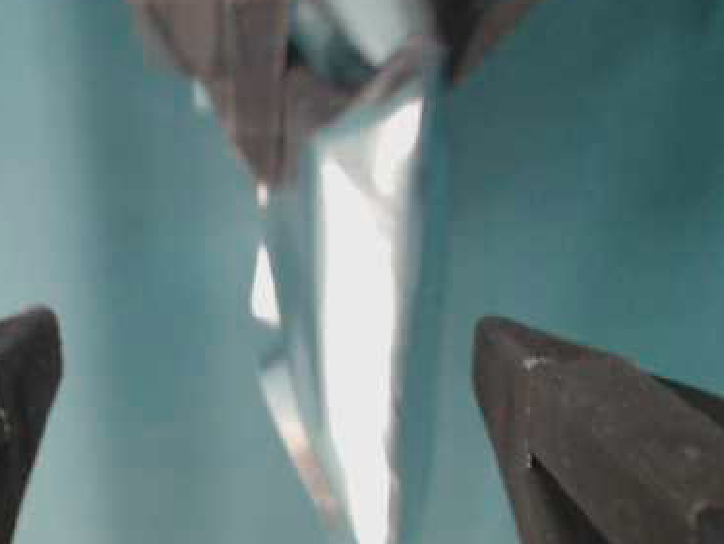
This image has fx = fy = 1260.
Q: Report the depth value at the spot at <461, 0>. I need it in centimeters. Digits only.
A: 21
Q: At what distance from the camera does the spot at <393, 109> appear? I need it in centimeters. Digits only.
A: 18
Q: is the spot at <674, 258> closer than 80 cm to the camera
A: yes
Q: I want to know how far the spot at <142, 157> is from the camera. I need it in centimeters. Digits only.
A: 32
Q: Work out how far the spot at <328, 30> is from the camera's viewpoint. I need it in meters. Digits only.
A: 0.20
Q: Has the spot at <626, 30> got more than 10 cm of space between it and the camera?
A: yes
